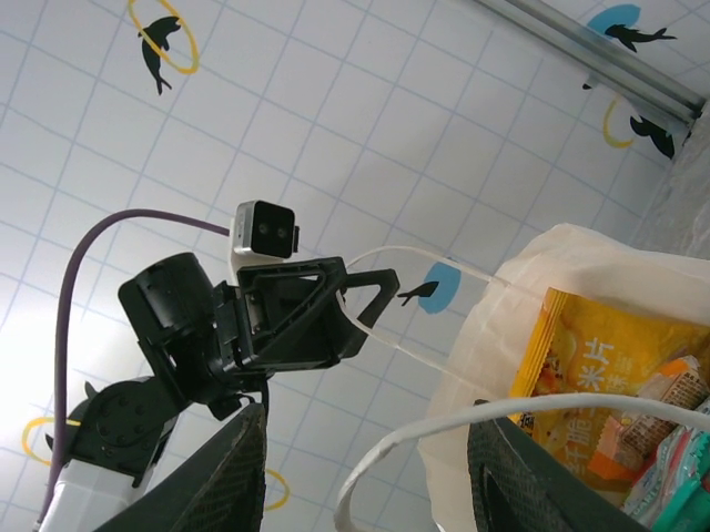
<question>relative to the paper bag at (572, 259), is the yellow-orange snack packet at (590, 346) down or up in the photo</question>
<answer>Down</answer>
<question>Please indicate whether the robot's gripper is to the left or right of the yellow-orange snack packet at (590, 346) in the image.</question>
<answer>Left</answer>
<question>Is the paper bag at (572, 259) right or left of the gripper's fingertips from this viewpoint?</question>
<answer>Right</answer>
